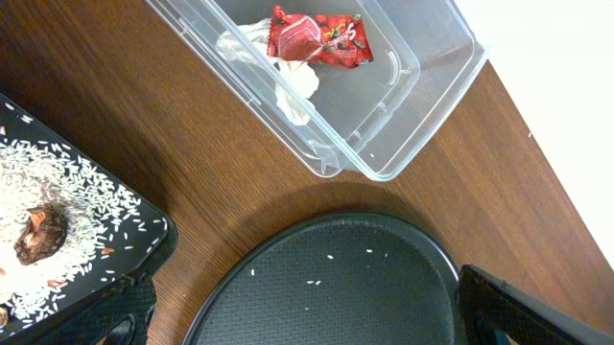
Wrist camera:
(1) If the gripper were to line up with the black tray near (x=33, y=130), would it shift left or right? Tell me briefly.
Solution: In this image, the black tray near (x=33, y=130) sits on the gripper's left.
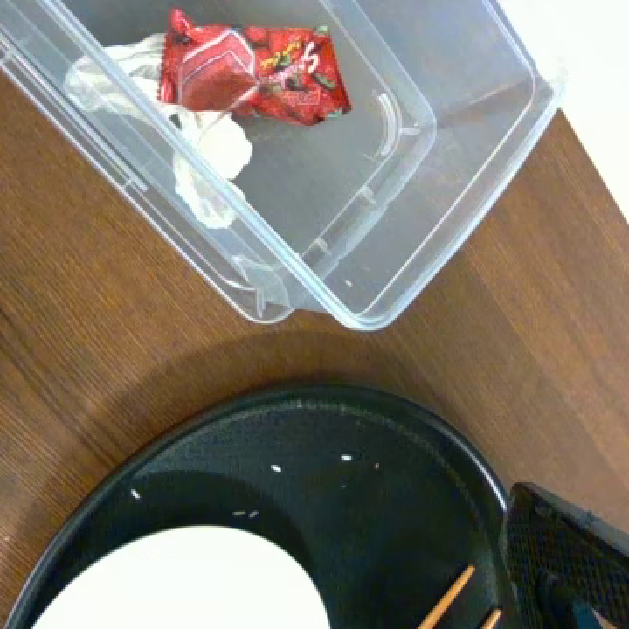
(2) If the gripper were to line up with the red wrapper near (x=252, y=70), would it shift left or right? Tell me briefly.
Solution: In this image, the red wrapper near (x=252, y=70) sits on the gripper's right.
